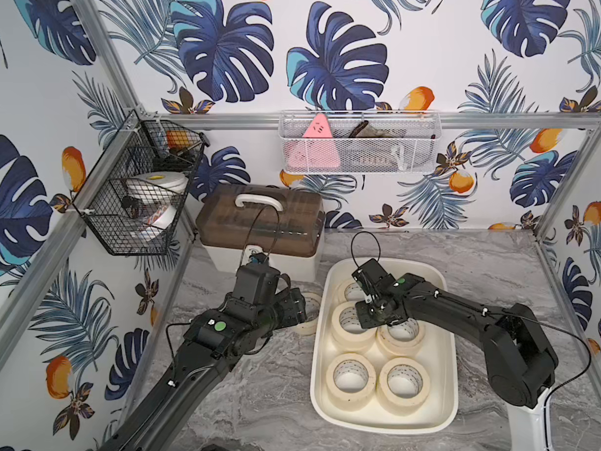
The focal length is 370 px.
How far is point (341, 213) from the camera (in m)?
1.219
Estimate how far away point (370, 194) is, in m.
1.156
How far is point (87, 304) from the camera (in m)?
0.785
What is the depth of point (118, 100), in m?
0.893
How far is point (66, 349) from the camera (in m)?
0.718
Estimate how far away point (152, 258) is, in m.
1.048
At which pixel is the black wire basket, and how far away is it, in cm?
(135, 205), 95.8 cm
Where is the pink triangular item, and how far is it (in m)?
(317, 150), 0.886 m
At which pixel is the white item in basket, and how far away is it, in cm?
(161, 193), 81.9 cm
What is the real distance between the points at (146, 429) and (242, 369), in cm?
50.7
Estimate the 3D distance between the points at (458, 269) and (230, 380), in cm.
72.9
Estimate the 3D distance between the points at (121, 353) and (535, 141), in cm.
122.3
